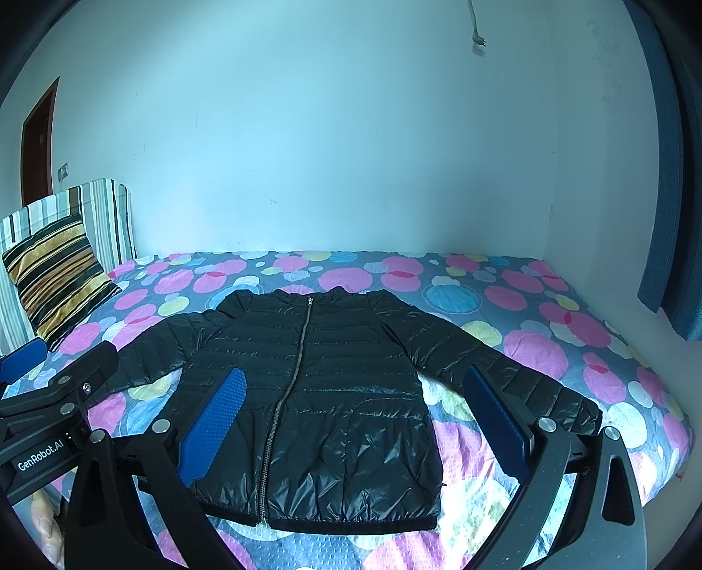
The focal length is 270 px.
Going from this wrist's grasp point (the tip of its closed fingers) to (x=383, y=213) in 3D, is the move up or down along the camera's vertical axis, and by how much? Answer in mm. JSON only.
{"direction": "up", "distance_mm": 320}

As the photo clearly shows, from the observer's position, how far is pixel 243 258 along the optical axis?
0.934 meters

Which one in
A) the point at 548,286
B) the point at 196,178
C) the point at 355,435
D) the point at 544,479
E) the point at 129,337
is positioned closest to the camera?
the point at 544,479

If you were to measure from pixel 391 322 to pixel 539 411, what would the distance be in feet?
1.134

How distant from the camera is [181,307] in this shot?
25.59 inches

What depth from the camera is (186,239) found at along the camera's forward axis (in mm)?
991

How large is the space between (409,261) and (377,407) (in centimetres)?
62.9

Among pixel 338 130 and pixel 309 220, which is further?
pixel 309 220

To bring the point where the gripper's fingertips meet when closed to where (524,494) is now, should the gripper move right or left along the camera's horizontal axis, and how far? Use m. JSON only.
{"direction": "right", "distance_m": 0.040}

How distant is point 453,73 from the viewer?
679mm

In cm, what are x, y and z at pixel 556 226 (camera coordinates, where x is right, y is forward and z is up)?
(83.0, 85.8, 27.4)

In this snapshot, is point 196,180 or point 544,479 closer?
point 544,479

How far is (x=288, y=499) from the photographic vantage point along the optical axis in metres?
0.218

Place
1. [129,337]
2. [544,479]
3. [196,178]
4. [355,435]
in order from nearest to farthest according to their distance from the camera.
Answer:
[544,479]
[355,435]
[129,337]
[196,178]

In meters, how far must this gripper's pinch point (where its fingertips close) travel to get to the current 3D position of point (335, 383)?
0.290

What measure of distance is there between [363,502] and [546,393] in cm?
34.6

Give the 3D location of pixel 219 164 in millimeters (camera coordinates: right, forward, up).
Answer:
(-518, 854, 493)

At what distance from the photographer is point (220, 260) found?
931 millimetres

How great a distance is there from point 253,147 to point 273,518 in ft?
3.392

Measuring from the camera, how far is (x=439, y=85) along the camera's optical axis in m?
0.710

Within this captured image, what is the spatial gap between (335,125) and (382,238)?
17.65 inches

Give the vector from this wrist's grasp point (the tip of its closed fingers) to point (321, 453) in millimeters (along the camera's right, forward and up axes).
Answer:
(-39, 145, -151)

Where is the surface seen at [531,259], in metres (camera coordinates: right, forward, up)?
(0.749, 0.955, 0.142)

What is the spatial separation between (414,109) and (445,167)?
237mm

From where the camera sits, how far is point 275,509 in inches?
8.17

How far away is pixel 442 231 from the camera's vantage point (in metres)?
0.954
